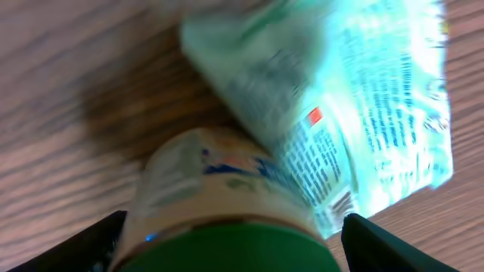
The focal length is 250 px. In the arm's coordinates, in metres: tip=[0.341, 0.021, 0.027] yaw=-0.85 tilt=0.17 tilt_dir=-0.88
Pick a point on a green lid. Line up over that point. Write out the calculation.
Green lid: at (234, 246)
Going straight down, the gripper lands at: (228, 176)
Error right in the image ≈ -0.006 m (as if seen from straight overhead; perspective puts the point's pixel right of the landing spot)
Error up in the image ≈ 0.028 m (as if seen from straight overhead; perspective puts the point's pixel below the landing spot)
Image right, in the arm's axes = (cos(yaw), sin(yaw)) = (cos(-0.85), sin(-0.85)) = (0.660, -0.751)
Image up, in the arm's axes = (-sin(yaw), cos(yaw)) = (0.751, 0.660)
Move = error right × image right + error up × image up = -0.006 × (0.660, -0.751) + 0.028 × (0.751, 0.660) = (0.017, 0.023) m
Target = tip + move = (0.341, 0.021) + (0.017, 0.023) = (0.358, 0.044) m
Distance to move = √(0.017² + 0.023²) = 0.029 m
Lined up already (within 0.02 m)? 0.029 ≥ 0.02, so no
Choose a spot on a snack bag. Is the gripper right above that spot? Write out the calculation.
Snack bag: at (321, 68)
Going straight down, the gripper lands at: (228, 176)
Error right in the image ≈ 0.038 m
Error up in the image ≈ 0.055 m
Image right, in the arm's axes = (cos(yaw), sin(yaw)) = (cos(-0.85), sin(-0.85)) = (0.660, -0.751)
Image up, in the arm's axes = (-sin(yaw), cos(yaw)) = (0.751, 0.660)
Move = error right × image right + error up × image up = 0.038 × (0.660, -0.751) + 0.055 × (0.751, 0.660) = (0.066, 0.008) m
Target = tip + move = (0.341, 0.021) + (0.066, 0.008) = (0.407, 0.029) m
Distance to move = √(0.066² + 0.008²) = 0.066 m
Lined up (within 0.02 m)? 0.066 ≥ 0.02, so no
